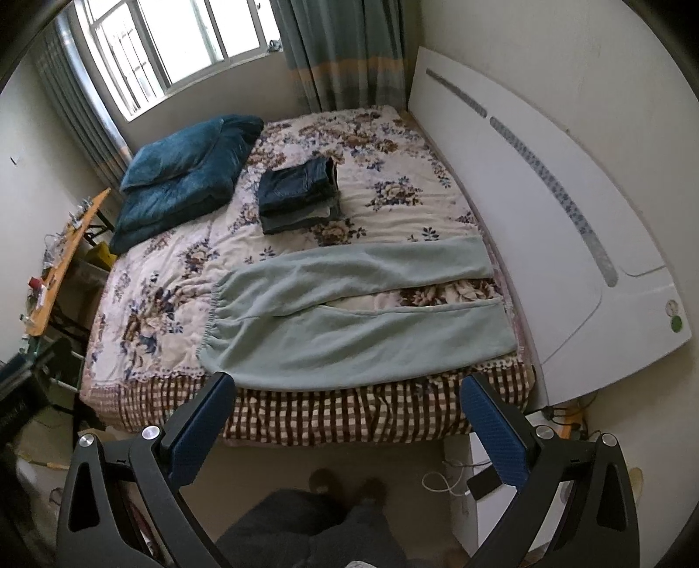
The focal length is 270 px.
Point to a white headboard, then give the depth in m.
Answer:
(568, 227), 0.541 m

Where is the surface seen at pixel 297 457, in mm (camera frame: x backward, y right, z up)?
(-1010, -215, -704)

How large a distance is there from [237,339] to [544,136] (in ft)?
3.72

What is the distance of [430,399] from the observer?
2.044 ft

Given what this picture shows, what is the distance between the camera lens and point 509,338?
662 millimetres

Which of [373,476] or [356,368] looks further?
[373,476]

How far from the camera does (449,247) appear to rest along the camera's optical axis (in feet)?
2.73

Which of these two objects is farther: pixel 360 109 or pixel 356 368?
pixel 360 109

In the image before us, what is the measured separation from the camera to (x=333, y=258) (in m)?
0.83

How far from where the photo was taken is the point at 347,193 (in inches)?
40.17

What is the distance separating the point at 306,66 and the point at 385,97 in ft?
1.97

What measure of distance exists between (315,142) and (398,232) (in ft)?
2.57

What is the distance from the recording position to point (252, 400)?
66.1cm

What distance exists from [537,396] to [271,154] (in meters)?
1.57

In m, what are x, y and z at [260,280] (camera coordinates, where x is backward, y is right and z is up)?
(-0.848, -0.282, 0.048)

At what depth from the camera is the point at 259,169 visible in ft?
3.94

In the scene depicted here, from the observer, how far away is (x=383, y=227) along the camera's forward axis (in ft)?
2.98

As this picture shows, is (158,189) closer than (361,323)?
No
